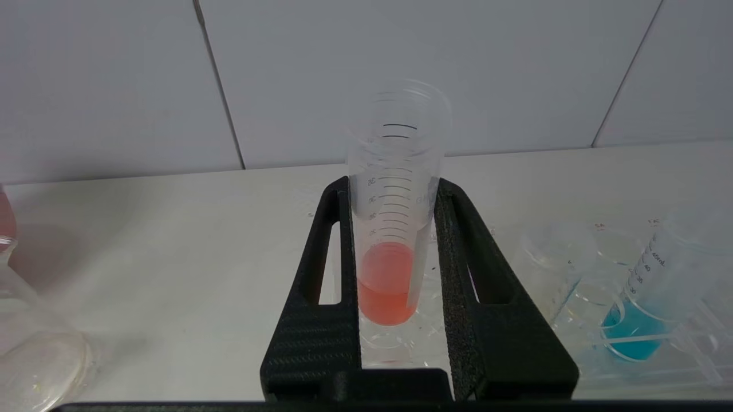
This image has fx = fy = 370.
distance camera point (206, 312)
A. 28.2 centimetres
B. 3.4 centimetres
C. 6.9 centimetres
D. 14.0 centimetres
A. 28.2 centimetres
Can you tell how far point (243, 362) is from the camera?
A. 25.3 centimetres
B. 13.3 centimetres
A. 25.3 centimetres
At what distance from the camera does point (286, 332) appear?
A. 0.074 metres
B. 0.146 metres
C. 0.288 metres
A. 0.074 metres
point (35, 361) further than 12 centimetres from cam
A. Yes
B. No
A. Yes
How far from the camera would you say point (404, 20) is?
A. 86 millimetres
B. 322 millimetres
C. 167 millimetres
B. 322 millimetres
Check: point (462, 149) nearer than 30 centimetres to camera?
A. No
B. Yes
A. No
